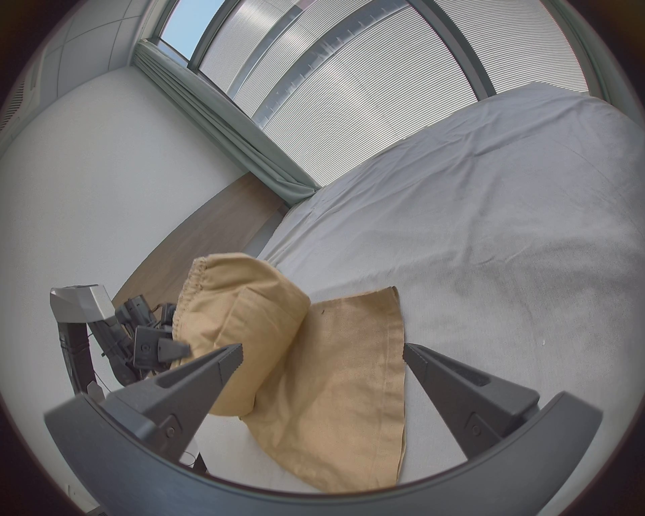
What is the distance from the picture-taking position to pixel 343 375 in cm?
20.0

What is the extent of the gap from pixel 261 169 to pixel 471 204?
4.354 feet

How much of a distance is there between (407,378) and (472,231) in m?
0.213

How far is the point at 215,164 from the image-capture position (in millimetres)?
1117

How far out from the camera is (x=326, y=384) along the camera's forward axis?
20.5 cm

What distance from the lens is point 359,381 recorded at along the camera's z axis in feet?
0.593

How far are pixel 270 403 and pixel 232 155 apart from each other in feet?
4.923

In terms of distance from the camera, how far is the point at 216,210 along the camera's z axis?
3.369 feet

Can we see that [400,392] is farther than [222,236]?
No

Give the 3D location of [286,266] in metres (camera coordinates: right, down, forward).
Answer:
(-0.121, 0.027, 0.599)

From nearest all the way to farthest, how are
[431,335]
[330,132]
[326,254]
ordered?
[431,335] → [326,254] → [330,132]

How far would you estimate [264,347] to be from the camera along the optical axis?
0.193 metres

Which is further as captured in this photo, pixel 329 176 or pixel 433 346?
pixel 329 176

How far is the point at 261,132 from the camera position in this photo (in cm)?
102.4

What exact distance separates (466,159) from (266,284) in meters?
0.511

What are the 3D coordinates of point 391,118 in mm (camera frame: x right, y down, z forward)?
(424, -853, 840)

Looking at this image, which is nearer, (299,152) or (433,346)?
(433,346)

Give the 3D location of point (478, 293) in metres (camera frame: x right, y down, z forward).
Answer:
(0.174, 0.038, 0.150)

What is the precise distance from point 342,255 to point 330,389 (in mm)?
278

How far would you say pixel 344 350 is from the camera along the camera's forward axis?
0.228 meters

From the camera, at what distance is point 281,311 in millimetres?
217

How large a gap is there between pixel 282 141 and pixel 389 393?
143.5cm

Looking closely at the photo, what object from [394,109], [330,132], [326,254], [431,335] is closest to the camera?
[431,335]
